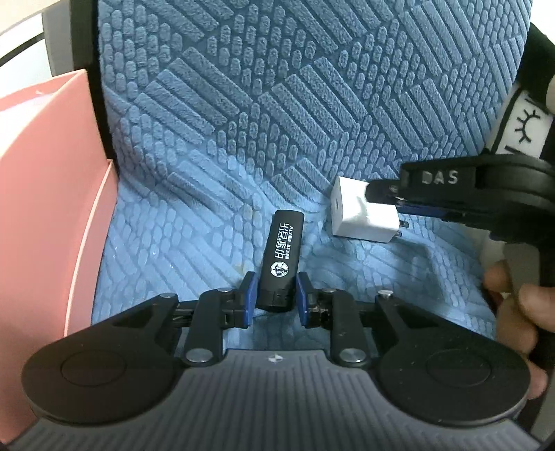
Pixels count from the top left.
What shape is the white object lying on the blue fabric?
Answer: It is a boxy block with flat sides.
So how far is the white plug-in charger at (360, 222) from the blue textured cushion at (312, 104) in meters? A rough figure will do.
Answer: 0.10
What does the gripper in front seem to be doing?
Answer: It seems to be picking up or putting down a small black item on the blue padded surface.
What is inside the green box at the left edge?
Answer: The box at the left edge is pink, not green, and what's inside it can't be made out from this view.
